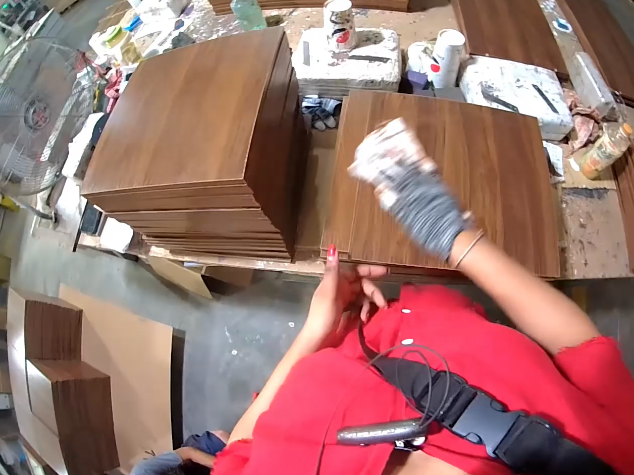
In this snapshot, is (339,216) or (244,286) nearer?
(339,216)

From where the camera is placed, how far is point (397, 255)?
42.2cm

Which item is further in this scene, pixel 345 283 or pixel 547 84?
pixel 547 84

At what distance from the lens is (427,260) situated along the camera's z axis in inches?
16.25

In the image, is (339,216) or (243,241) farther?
(243,241)

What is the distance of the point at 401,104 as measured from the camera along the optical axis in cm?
50.5

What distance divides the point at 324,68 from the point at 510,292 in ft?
2.10

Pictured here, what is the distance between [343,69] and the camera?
66.3 cm

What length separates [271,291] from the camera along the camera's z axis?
1503 millimetres

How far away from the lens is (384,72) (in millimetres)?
644

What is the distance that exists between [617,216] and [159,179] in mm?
1042

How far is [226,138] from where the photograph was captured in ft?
1.24

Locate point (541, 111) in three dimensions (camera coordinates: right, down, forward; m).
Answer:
(0.533, -0.306, 0.557)

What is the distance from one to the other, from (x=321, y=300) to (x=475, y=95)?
607mm

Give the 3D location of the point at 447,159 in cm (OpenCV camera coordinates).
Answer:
(20.8, -12.6, 45.6)

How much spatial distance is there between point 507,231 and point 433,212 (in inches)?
5.46

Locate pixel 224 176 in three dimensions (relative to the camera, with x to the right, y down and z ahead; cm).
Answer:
(-11.3, -7.2, 35.8)

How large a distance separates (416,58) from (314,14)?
0.42 meters

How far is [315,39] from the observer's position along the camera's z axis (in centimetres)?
70.0

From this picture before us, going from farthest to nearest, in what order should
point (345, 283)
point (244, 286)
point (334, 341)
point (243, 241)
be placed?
1. point (244, 286)
2. point (243, 241)
3. point (345, 283)
4. point (334, 341)

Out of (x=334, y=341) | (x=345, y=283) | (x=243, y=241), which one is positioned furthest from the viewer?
(x=243, y=241)

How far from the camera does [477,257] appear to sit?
34.3 cm

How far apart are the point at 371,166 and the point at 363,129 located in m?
0.09
